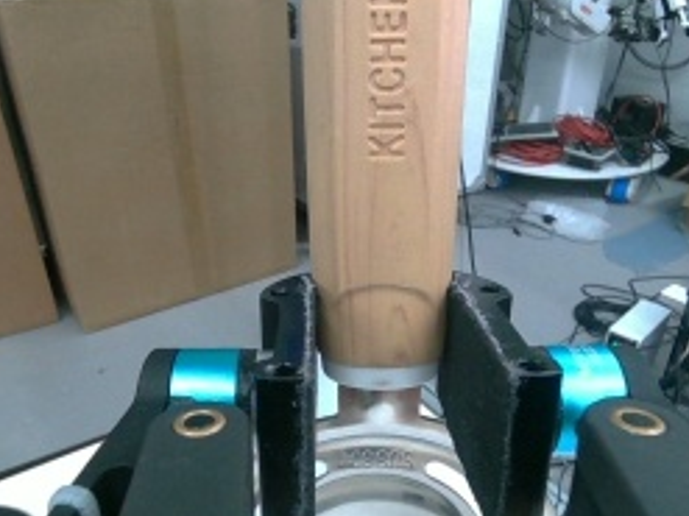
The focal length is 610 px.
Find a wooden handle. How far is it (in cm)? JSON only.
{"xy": [386, 18], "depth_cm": 8.9}
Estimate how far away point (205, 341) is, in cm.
171.9
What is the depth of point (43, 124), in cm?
147.0
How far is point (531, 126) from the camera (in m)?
2.734
